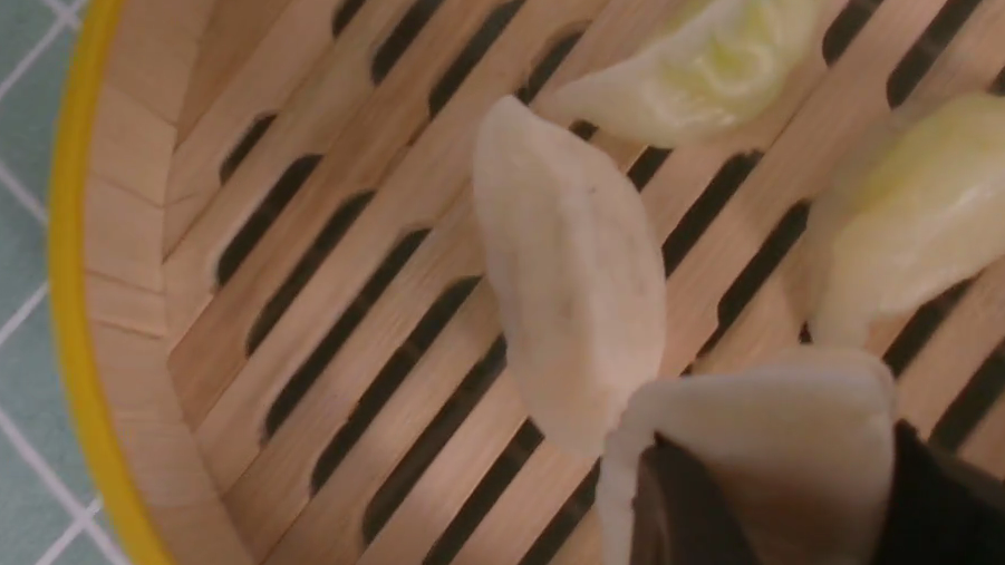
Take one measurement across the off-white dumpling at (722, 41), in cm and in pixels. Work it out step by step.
Physical size ≈ 2.3 cm
Edge pixels: (686, 4), (776, 96)
Size in the image = √((776 − 686)² + (96 − 4)²) = 129 px
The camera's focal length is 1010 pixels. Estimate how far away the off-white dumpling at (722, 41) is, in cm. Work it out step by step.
Distance from the camera = focal length × physical size / size in the image = 1010 × 2.3 / 129 = 18.0 cm
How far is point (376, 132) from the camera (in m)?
0.210
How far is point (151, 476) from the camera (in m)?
0.178
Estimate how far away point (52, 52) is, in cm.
26.9
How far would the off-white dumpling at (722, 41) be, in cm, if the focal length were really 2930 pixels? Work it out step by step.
Distance from the camera = focal length × physical size / size in the image = 2930 × 2.3 / 129 = 52.2 cm
